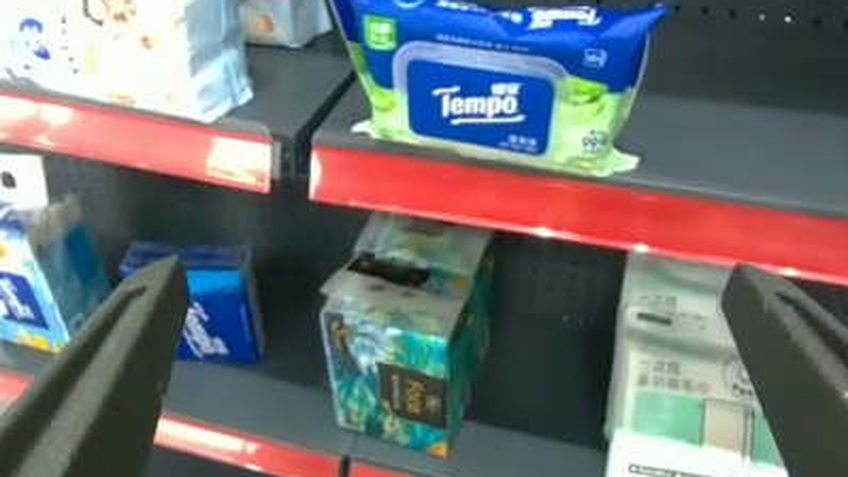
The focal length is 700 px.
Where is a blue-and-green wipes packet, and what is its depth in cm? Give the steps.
Position in the image: (497, 69)
Edges: (356, 66), (638, 91)
Apparent size = sqrt((638 - 356)^2 + (91 - 66)^2) = 283 px
Real size: about 18.2 cm
Depth = focal length * real size / apparent size = 700 * 18.2 / 283 = 45.0 cm
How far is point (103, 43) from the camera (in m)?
0.495
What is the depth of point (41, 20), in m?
0.504
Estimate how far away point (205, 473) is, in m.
1.129
